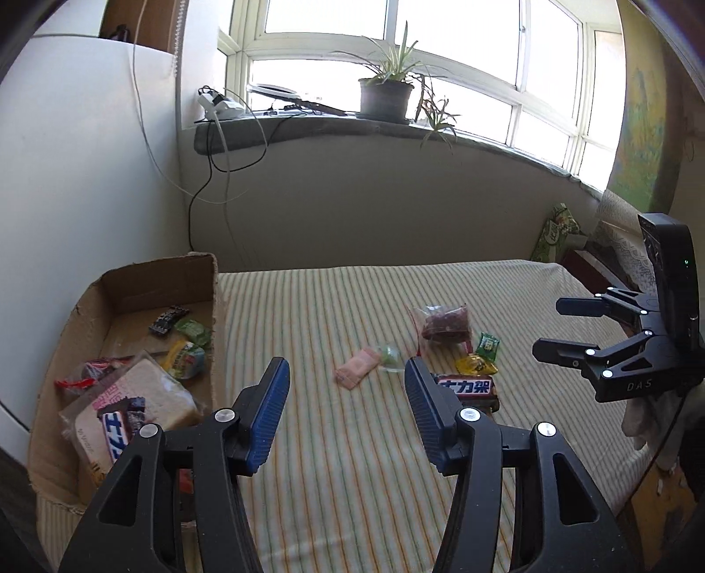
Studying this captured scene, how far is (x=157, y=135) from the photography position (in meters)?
0.377

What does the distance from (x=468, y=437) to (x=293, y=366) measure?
7.74 inches

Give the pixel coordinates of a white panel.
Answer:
[88,176]

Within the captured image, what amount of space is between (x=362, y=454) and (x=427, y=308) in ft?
0.503

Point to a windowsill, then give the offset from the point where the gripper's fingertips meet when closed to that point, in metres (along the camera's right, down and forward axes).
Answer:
[308,128], offset (-0.088, -0.407, 0.399)

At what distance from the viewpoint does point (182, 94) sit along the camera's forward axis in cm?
41.5

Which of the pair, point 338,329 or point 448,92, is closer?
point 338,329

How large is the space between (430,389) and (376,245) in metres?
0.658

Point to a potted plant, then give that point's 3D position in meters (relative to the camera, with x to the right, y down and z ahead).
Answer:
[386, 94], at (0.095, -0.482, 0.527)

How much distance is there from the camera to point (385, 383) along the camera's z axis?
23.4cm

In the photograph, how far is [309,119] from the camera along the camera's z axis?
51.9cm

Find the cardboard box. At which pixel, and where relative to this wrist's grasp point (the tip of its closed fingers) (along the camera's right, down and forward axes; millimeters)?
(154,286), offset (-227, -42, 131)

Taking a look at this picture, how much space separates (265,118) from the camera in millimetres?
499

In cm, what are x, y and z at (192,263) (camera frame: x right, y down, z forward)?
(-17.0, -3.2, 26.2)

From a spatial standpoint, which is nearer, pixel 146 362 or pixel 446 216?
pixel 146 362

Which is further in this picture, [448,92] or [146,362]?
[448,92]

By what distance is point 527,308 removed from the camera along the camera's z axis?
336 mm

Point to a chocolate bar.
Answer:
[116, 434]

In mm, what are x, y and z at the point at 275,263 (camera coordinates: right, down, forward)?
(-187, -76, 684)

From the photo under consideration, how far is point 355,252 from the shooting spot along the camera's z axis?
2.363ft

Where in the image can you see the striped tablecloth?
[352, 462]

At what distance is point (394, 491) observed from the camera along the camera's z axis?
15.4 cm

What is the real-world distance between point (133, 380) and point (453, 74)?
5.571 ft
